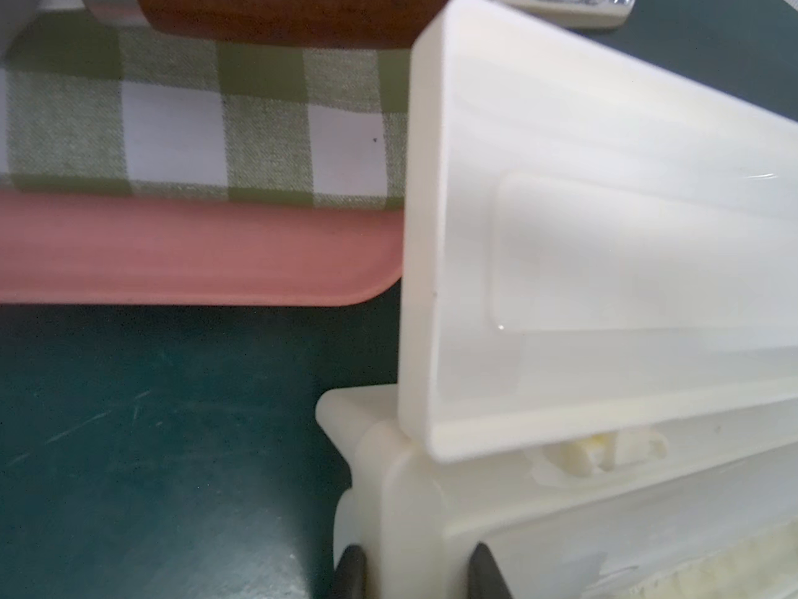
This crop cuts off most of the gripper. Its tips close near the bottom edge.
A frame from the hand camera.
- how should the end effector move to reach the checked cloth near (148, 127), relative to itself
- Left: 7.0 cm, then up: 8.6 cm, then forward: 5.8 cm
